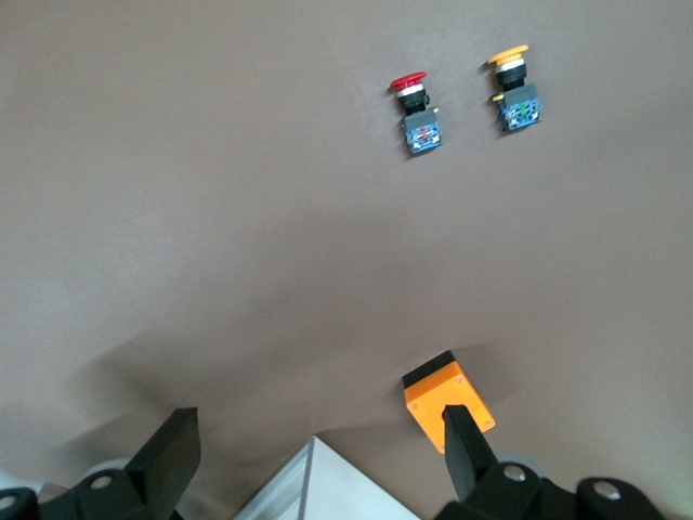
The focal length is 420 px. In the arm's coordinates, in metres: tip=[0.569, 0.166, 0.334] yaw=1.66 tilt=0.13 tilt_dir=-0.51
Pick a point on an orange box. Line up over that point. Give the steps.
Orange box: pixel (439, 384)
Spot straight below the gripper: (357, 250)
Gap right in the image ≈ 0.092 m
Gap up in the image ≈ -0.141 m
Image right, in the arm's axes = (cos(yaw), sin(yaw)) = (cos(1.66), sin(1.66)) = (-0.089, 0.996)
Image up, in the arm's axes = (-sin(yaw), cos(yaw)) = (-0.996, -0.089)
Move = gap right · image right + gap up · image up = 0.092 · (-0.089, 0.996) + (-0.141) · (-0.996, -0.089) = (0.132, 0.104) m
Goal = tip + move = (0.569, 0.166) + (0.132, 0.104) = (0.701, 0.270) m
Distance to move = √(0.132² + 0.104²) = 0.168 m
Lined up before moving (within 0.02 m)? 0.168 ≥ 0.02, so no
